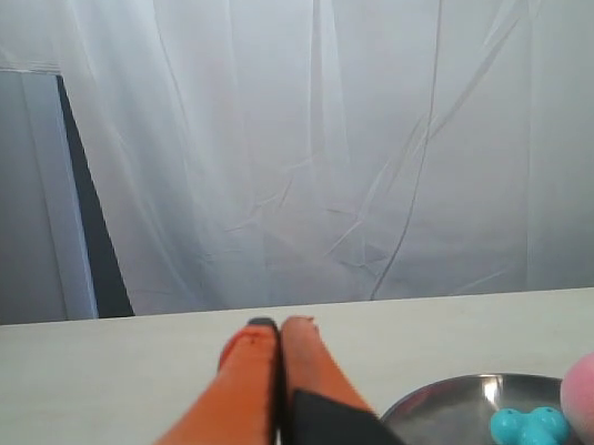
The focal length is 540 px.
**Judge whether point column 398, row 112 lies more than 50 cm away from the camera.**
Yep

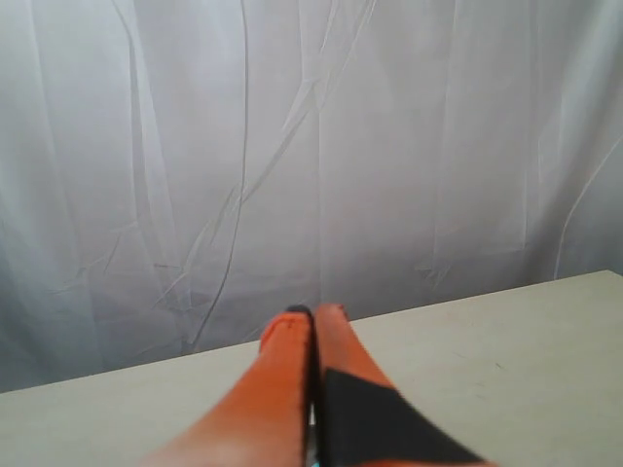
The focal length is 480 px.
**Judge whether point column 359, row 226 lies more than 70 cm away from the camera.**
Yep

